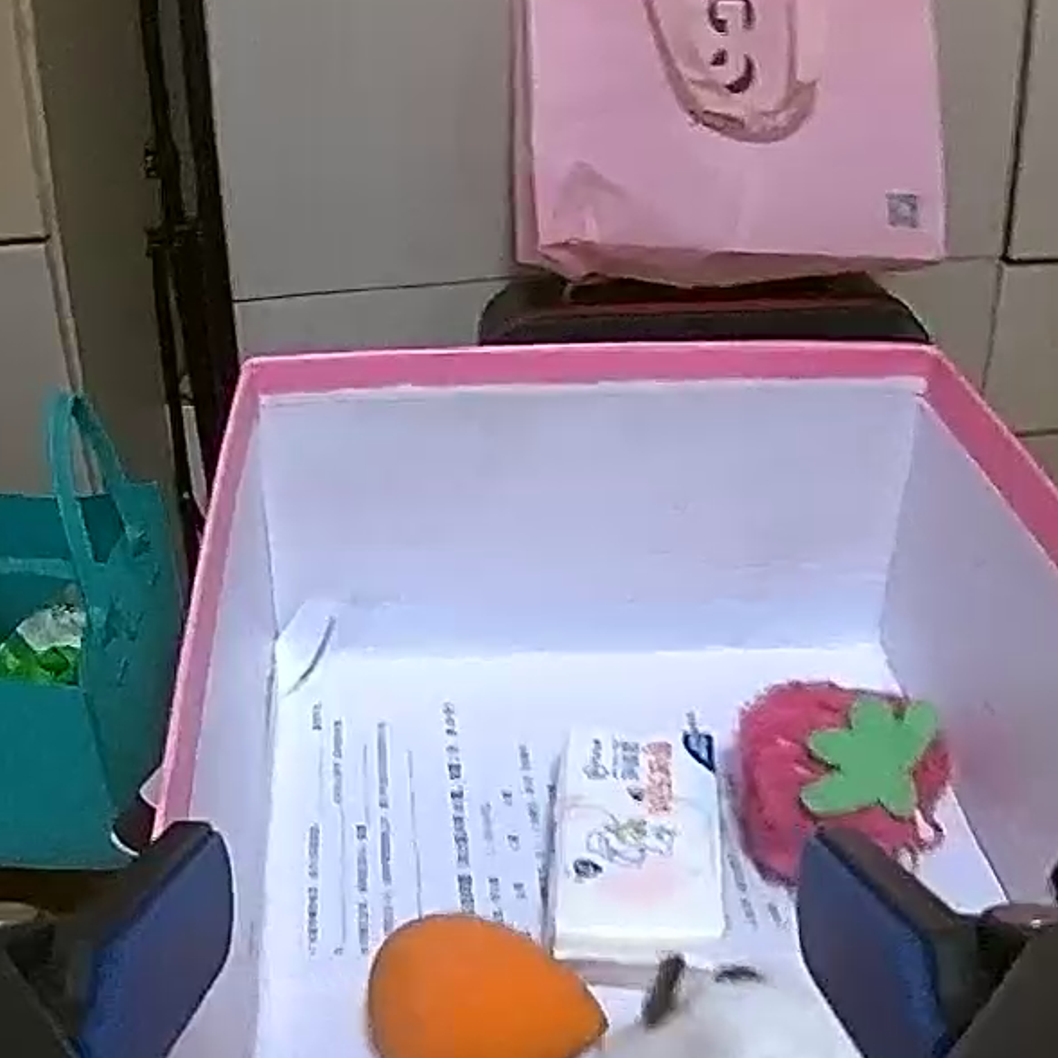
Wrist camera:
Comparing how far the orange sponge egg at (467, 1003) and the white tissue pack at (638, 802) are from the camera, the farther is the white tissue pack.
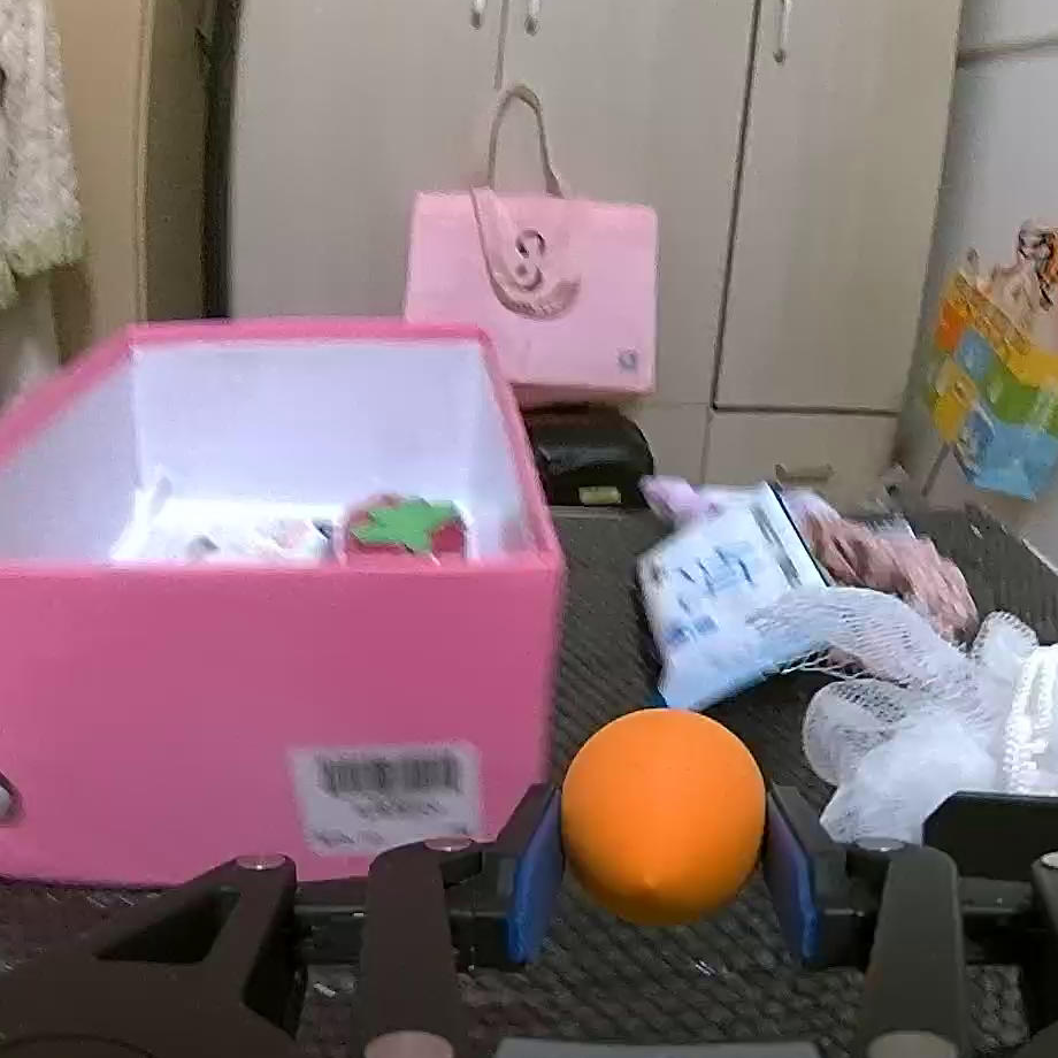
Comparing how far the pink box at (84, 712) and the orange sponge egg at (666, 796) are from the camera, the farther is the pink box.
